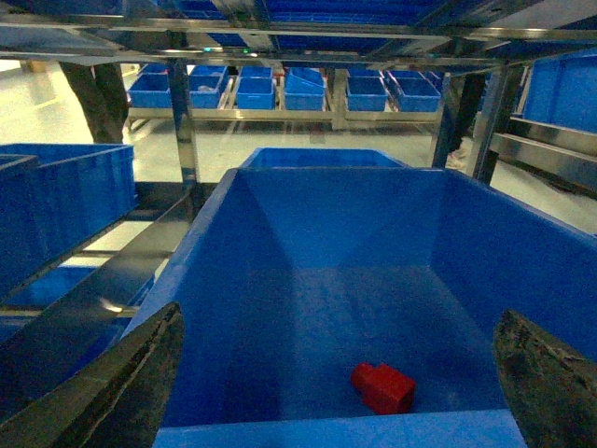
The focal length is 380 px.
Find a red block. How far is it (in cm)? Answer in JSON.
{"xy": [388, 391], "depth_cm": 33.8}
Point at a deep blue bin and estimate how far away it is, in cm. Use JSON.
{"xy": [61, 201], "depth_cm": 66.5}
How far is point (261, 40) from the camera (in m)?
0.529
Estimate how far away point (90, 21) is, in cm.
37.8
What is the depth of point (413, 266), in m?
0.626
